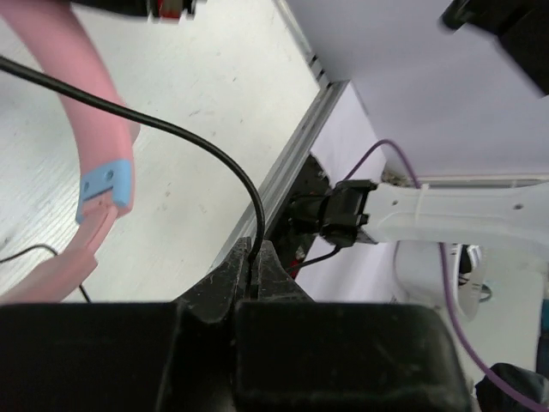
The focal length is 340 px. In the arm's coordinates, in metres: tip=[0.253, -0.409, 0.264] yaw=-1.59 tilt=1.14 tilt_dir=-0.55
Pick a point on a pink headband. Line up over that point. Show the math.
Pink headband: at (46, 26)
Spot straight below the gripper: (71, 228)
Gap right in the picture ≈ -0.069 m
Gap up in the picture ≈ 0.091 m
Picture right, in the arm's axes = (cos(yaw), sin(yaw)) = (cos(-1.59), sin(-1.59)) = (-0.019, -1.000)
Picture up, in the arm's axes = (-sin(yaw), cos(yaw)) = (1.000, -0.019)
Move = gap right × picture right + gap up × picture up = -0.069 × (-0.019, -1.000) + 0.091 × (1.000, -0.019) = (0.092, 0.067) m
Target = tip + move = (0.253, -0.409) + (0.092, 0.067) = (0.345, -0.342) m
Distance to move = √(0.092² + 0.067²) = 0.114 m
Lined up before moving (within 0.02 m)? 0.114 ≥ 0.02, so no
